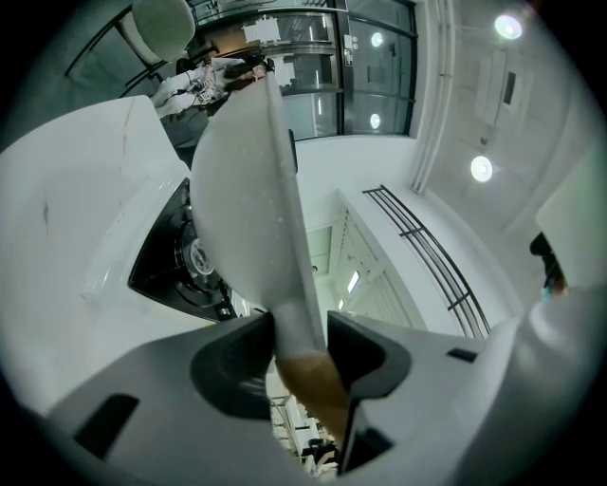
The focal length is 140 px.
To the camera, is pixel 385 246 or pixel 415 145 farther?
pixel 415 145

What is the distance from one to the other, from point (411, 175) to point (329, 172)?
2.460 metres

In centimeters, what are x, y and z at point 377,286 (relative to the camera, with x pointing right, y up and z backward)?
(162.6, -93.1, -277.7)

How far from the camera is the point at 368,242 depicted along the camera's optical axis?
2.616 metres

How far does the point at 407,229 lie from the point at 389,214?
501 millimetres

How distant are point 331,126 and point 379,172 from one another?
154.3cm

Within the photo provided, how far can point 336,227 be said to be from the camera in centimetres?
404.8

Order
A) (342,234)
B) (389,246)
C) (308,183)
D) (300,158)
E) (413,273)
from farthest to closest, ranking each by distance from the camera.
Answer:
(342,234) → (308,183) → (300,158) → (389,246) → (413,273)

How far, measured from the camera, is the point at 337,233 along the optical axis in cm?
424.1

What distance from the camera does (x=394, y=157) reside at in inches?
107.54

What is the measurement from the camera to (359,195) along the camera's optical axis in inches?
113.92

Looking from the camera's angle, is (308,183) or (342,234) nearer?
(308,183)

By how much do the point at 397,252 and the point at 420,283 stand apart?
0.559 metres

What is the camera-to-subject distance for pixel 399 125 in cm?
246.5

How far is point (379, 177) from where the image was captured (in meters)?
3.087

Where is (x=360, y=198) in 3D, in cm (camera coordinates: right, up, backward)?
(124.2, 91.9, -281.3)

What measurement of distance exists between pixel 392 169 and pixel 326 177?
5.721 feet

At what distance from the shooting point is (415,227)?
2.379 metres

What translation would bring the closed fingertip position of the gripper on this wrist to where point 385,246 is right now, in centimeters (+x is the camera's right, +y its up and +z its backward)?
(131.0, -0.6, -195.5)

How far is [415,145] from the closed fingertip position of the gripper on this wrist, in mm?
4418

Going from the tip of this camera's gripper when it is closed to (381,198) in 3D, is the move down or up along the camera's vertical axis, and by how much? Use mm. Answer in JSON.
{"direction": "up", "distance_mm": 1072}

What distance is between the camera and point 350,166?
2.778 meters

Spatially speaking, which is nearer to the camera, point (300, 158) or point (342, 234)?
point (300, 158)

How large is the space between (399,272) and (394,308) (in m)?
1.039

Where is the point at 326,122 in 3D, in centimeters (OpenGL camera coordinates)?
(49.2, 235.0, -231.1)

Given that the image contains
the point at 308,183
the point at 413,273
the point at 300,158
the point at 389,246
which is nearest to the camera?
the point at 413,273
